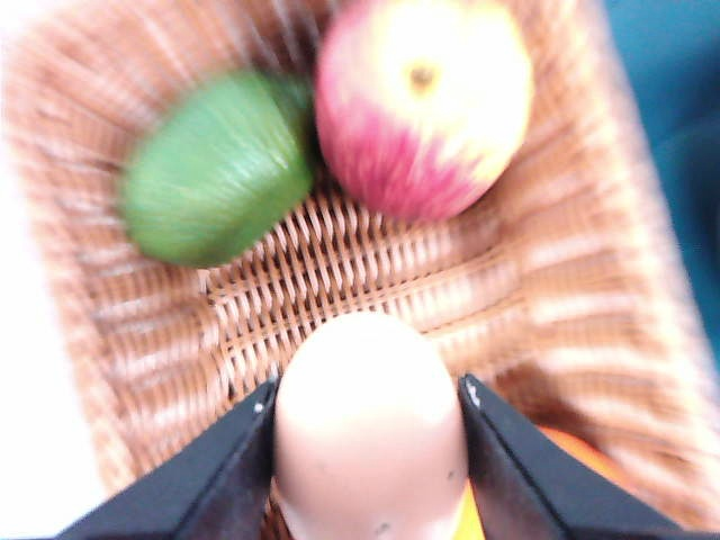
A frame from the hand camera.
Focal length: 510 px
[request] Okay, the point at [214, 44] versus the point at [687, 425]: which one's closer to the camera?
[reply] the point at [687, 425]
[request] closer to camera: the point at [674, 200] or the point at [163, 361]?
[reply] the point at [163, 361]
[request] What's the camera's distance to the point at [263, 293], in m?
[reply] 0.219 meters
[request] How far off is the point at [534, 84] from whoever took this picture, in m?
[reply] 0.180 meters
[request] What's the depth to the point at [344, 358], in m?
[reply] 0.103 meters
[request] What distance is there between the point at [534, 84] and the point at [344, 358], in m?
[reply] 0.129 meters
